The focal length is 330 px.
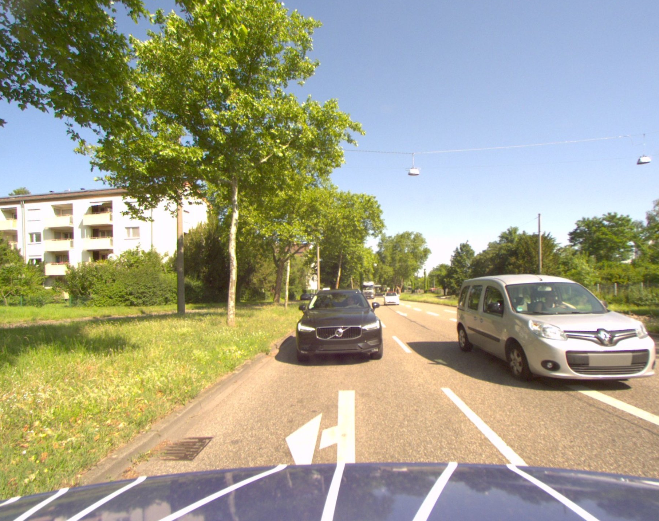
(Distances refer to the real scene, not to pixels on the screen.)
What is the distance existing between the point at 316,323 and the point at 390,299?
30.4 meters

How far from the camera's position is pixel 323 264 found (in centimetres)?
5016

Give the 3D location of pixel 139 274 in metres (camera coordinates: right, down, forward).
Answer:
(-15.80, 1.25, 28.43)

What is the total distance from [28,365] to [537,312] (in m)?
10.3

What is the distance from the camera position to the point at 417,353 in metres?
8.40

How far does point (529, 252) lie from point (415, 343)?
4318 cm

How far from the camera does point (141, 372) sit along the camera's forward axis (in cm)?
628

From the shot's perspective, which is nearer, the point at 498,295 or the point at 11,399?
the point at 11,399

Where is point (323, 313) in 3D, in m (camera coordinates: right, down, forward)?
(-0.14, 1.48, 9.00)

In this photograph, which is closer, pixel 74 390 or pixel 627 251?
pixel 74 390

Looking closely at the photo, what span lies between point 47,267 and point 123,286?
819 inches

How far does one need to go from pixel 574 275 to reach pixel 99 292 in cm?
4387

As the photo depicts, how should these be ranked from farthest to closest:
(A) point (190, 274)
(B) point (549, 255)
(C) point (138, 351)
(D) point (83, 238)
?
(B) point (549, 255) > (D) point (83, 238) > (A) point (190, 274) > (C) point (138, 351)

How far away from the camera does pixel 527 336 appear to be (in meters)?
4.88

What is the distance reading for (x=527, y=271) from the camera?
42922mm

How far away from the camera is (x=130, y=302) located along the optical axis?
27164 millimetres

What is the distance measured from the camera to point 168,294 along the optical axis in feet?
100

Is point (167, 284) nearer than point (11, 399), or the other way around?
point (11, 399)

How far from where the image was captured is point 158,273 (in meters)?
30.4

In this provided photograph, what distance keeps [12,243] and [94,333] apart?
42.8 meters

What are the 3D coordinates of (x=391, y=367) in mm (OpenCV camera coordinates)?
(1377, 2332, 6937)

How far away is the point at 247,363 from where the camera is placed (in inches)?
282

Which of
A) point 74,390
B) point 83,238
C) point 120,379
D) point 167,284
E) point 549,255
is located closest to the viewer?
point 74,390
